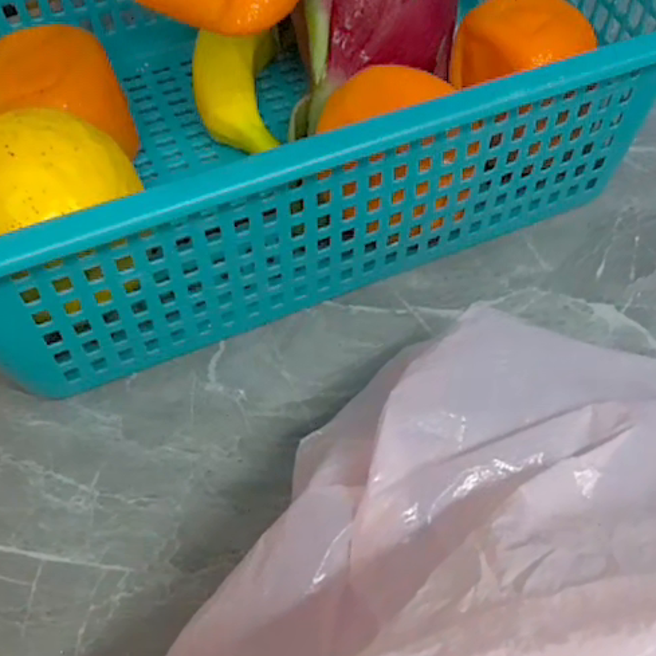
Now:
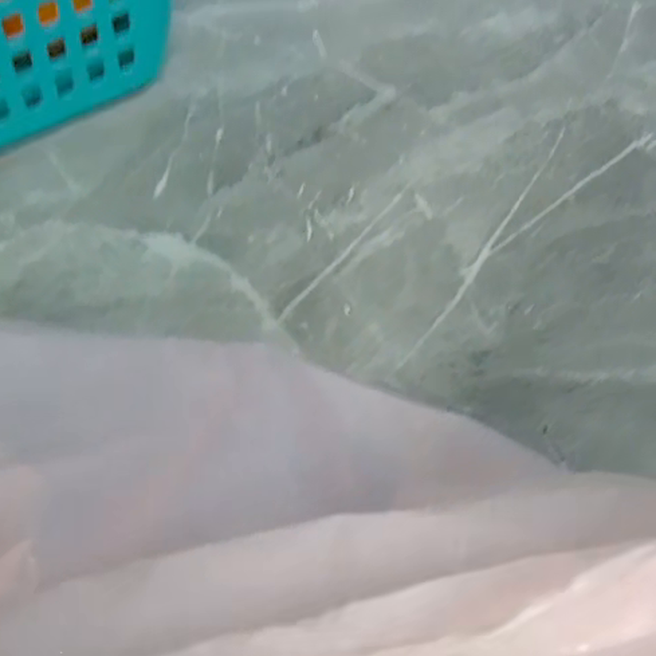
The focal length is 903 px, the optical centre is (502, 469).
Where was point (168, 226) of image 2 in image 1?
[605, 299]
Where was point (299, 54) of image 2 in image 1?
out of view
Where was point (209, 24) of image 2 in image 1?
[628, 160]
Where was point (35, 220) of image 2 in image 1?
[522, 285]
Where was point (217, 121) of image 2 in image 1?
[636, 230]
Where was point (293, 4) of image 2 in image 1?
out of view
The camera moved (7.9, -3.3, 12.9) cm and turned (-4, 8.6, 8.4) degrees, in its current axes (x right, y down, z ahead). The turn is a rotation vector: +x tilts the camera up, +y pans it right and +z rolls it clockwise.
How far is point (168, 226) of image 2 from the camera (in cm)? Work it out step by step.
In image 1: (605, 299)
Lens distortion: small, but non-square pixels can throw off triangulation
Depth ≈ 29.0 cm
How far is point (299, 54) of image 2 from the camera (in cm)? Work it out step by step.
In image 1: out of view, so can't triangulate
Depth ≈ 33.4 cm
